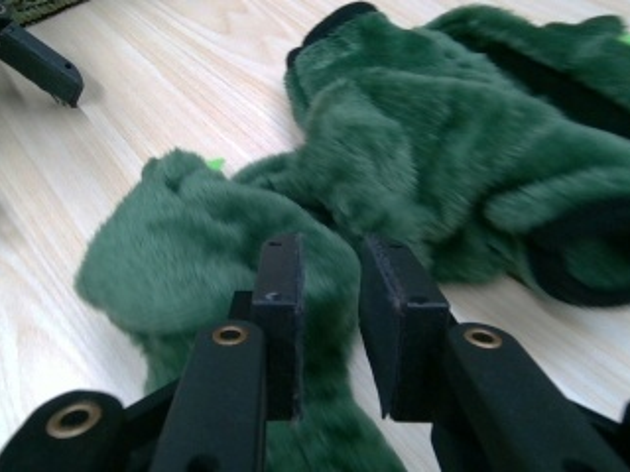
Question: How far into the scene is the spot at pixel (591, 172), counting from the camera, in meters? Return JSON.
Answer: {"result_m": 0.121}

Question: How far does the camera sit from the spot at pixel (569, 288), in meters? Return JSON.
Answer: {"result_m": 0.139}

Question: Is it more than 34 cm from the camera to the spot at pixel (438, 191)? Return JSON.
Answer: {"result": false}

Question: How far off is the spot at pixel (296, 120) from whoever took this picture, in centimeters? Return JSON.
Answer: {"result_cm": 19.5}

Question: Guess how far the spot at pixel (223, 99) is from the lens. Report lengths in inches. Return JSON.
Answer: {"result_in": 8.7}

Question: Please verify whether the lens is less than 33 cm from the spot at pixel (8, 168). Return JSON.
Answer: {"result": true}

